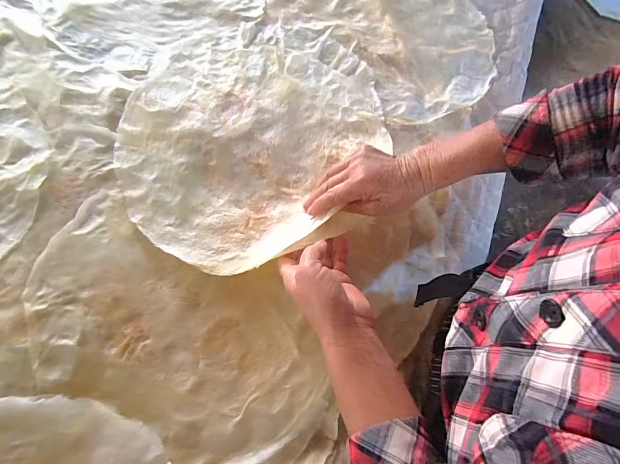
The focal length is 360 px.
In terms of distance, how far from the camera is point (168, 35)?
1.937ft

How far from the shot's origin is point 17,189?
1.500 ft

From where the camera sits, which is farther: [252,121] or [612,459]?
[252,121]

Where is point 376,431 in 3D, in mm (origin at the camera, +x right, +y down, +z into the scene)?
(51, 153, 278)

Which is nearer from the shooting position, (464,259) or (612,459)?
(612,459)

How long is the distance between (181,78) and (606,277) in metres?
0.549

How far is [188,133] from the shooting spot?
19.31 inches

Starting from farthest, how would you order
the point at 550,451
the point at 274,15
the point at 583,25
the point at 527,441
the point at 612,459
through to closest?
the point at 583,25 > the point at 274,15 > the point at 527,441 > the point at 550,451 > the point at 612,459

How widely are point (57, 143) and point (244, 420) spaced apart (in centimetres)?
42.9

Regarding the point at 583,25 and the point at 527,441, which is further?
the point at 583,25

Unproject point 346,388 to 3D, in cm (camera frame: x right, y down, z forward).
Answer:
(3.0, 13.1, 30.3)

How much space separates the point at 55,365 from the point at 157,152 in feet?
0.903

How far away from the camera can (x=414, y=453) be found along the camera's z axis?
270mm

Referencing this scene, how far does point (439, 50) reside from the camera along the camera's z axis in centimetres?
60.6

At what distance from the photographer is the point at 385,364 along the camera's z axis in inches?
12.55

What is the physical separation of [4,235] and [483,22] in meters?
0.796

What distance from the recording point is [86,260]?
0.434 meters

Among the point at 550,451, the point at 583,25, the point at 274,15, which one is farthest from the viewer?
the point at 583,25

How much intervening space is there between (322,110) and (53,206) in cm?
38.2

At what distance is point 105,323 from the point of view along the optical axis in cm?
41.0

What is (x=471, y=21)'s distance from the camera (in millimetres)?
636

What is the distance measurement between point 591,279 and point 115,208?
0.479 m

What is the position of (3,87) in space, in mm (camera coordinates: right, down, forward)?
(-444, -210, 526)
